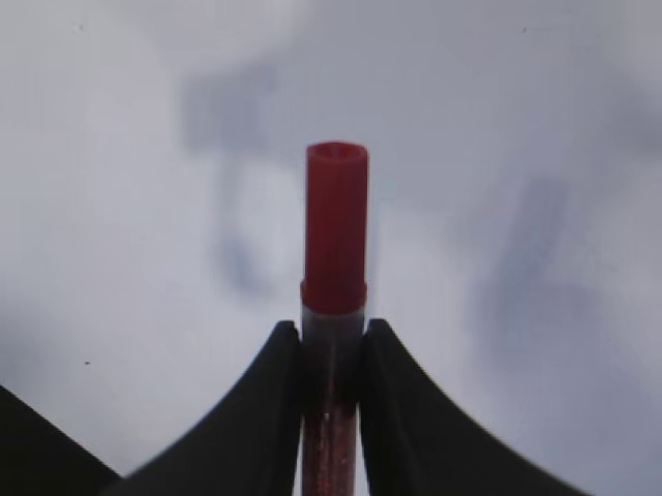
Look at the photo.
farther from viewpoint the glue tube at <335, 248> vs point <581, 51> = point <581, 51>
measured depth of point <525, 414> = 22 cm
point-to-point distance point <581, 51>–the glue tube at <335, 248> = 13 cm
point <229, 164> distance from lens = 19 cm
range to point <113, 176> = 19 cm
point <525, 414> / point <229, 164> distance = 16 cm
